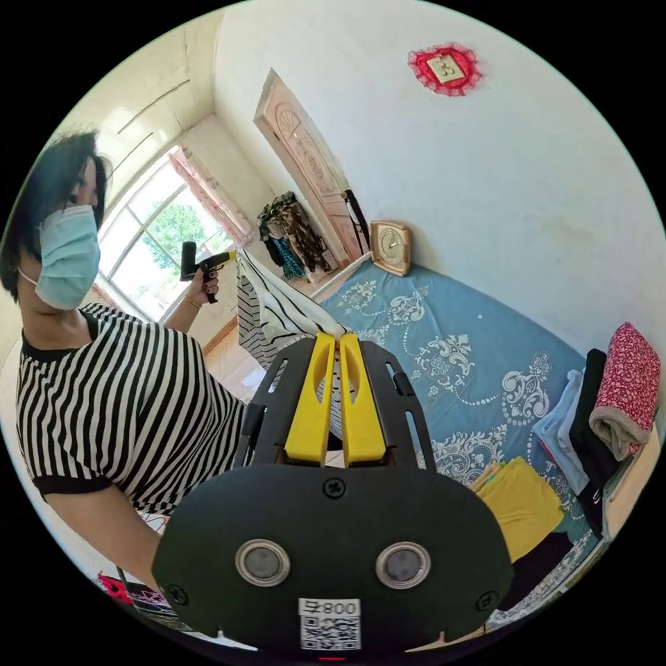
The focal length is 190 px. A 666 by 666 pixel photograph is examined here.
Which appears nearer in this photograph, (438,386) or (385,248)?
(438,386)

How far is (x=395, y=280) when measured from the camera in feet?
3.93

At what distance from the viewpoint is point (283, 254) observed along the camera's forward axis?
2660 mm

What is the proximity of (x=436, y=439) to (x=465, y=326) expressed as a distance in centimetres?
52.2

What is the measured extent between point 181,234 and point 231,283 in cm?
125.7

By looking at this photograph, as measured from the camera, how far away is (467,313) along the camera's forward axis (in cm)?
79.8

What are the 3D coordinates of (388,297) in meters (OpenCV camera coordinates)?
(0.354, -0.263, 1.142)

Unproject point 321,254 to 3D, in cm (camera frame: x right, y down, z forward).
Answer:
(-12.8, -120.4, 256.4)

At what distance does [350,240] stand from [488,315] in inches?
68.83

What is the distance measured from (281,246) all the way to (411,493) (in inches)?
115.54

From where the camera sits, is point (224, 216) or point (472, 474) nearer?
point (472, 474)

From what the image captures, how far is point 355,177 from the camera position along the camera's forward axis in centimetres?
101.0

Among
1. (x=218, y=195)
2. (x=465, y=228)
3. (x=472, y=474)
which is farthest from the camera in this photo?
(x=218, y=195)

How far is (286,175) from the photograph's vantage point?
5.796 feet

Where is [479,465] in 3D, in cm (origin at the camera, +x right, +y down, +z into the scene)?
(49.7, 41.6, 44.7)

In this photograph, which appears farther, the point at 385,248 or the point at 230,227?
the point at 230,227

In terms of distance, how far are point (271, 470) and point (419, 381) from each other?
2.664 ft

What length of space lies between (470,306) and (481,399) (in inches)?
18.66

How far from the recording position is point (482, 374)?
61.9 cm

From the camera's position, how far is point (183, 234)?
234.8 cm

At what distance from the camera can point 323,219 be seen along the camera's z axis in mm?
2124

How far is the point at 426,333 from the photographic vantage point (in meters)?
0.86

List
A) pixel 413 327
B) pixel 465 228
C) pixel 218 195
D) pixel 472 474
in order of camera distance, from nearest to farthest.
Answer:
pixel 472 474, pixel 465 228, pixel 413 327, pixel 218 195
